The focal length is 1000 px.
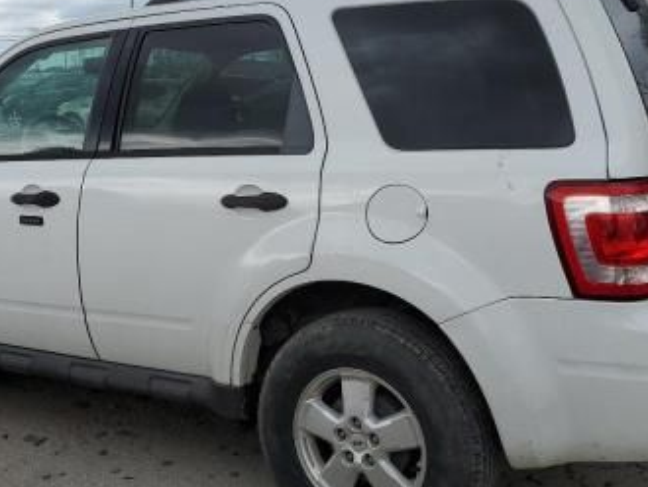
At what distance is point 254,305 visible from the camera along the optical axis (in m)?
3.27

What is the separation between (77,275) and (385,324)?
1.29 metres

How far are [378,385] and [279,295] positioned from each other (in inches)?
17.1

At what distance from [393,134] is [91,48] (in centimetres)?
144

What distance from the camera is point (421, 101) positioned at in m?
3.05

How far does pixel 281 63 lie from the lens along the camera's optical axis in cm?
334

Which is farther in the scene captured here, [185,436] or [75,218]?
[185,436]

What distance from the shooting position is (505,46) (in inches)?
116

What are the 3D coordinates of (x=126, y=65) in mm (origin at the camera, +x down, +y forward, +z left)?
(-664, 3698, 738)

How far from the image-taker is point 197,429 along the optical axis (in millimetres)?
4397

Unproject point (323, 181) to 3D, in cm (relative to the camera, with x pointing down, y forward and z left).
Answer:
(-19, 313, 0)

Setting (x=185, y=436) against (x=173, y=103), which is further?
(x=185, y=436)

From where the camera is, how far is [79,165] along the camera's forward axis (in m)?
3.71

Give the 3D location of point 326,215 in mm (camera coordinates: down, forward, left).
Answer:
(-88, 3097, -8)

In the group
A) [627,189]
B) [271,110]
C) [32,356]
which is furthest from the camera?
[32,356]

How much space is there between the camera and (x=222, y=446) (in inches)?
166

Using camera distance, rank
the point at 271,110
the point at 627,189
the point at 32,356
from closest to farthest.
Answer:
1. the point at 627,189
2. the point at 271,110
3. the point at 32,356

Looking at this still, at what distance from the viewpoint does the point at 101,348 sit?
12.2ft

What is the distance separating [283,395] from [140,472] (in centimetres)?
102

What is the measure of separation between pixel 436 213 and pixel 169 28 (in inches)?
52.9

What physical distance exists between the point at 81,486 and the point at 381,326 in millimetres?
1511

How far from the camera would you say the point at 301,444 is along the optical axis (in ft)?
10.6

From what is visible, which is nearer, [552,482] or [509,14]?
[509,14]
